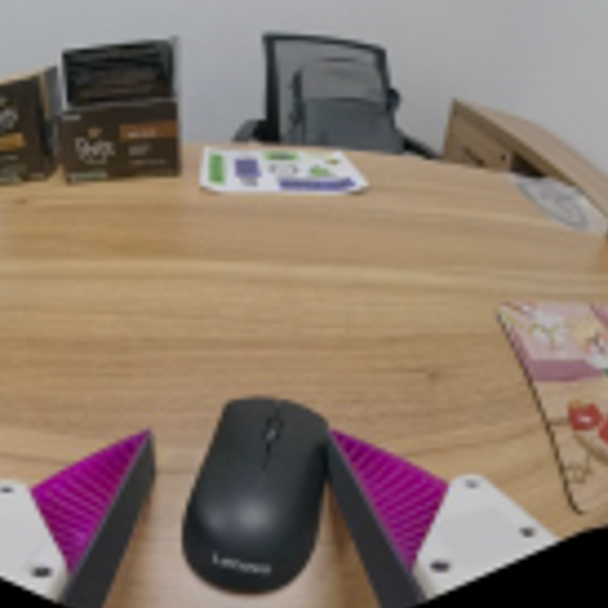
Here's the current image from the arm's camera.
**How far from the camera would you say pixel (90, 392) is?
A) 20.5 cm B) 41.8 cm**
A) 20.5 cm

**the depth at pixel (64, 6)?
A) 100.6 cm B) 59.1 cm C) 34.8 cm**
A) 100.6 cm

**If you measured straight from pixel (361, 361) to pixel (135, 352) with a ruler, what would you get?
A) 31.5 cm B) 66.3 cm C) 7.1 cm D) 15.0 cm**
D) 15.0 cm

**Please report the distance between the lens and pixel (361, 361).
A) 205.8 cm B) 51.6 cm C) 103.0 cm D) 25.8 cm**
D) 25.8 cm

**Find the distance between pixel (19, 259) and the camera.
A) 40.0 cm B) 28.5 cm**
B) 28.5 cm

